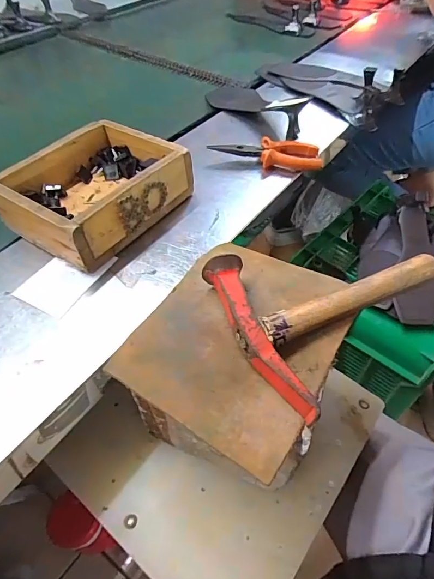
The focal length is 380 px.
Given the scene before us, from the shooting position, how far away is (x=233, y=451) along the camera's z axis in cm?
25.8

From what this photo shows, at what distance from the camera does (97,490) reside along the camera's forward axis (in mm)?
377

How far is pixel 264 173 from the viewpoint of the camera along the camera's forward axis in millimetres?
520

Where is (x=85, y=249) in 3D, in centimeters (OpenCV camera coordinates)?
(-13.1, -3.9, 37.6)

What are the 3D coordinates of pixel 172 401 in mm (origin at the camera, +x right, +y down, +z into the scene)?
(-33, 83, 280)

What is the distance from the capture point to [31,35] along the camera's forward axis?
90.4 cm

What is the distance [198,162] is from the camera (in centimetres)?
52.7

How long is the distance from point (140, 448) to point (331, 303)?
0.250m

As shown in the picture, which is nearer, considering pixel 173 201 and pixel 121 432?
pixel 121 432

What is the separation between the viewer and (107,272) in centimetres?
40.3

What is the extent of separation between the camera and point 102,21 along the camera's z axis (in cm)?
97.4

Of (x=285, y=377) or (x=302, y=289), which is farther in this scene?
(x=302, y=289)

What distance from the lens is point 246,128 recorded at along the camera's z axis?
59.7cm

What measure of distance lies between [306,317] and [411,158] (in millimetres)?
766

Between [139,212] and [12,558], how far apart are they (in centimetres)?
88.2

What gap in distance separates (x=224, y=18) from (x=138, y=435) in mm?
1067

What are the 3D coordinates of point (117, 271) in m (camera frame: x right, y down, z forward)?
(-0.106, -0.019, 0.403)

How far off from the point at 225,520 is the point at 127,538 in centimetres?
9.2

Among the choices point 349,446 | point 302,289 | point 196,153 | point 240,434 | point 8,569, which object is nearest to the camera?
point 240,434

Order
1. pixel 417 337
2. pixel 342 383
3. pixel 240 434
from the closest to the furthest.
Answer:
1. pixel 240 434
2. pixel 342 383
3. pixel 417 337

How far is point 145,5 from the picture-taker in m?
1.066

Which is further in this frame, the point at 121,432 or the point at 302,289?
the point at 121,432

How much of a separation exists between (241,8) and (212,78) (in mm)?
470
